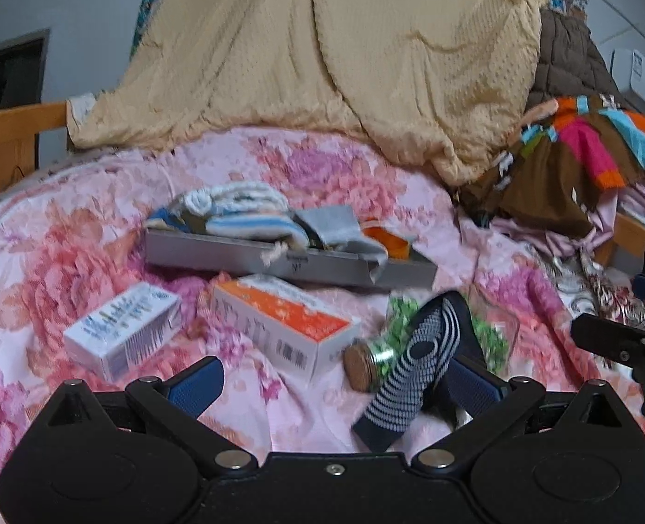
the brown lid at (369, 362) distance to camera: 27.4 centimetres.
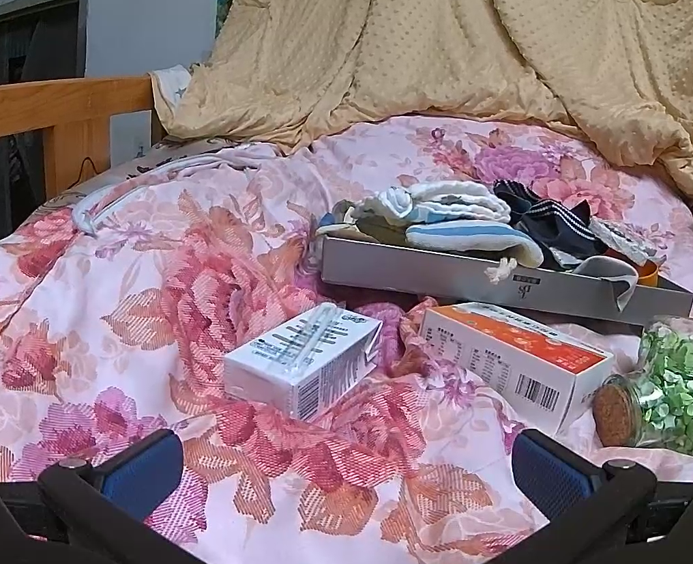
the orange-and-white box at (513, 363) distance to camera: 31.2 centimetres.
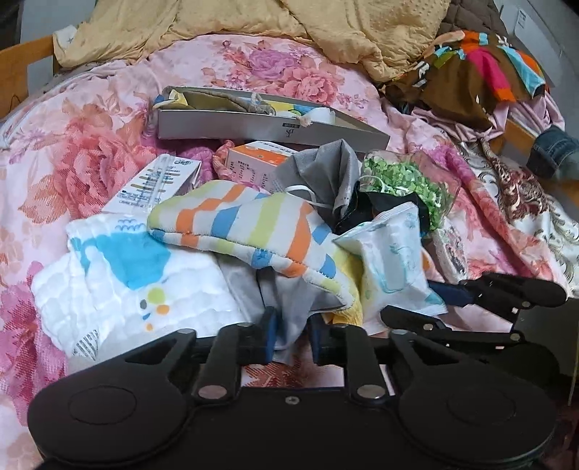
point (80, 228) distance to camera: 12.8 centimetres.
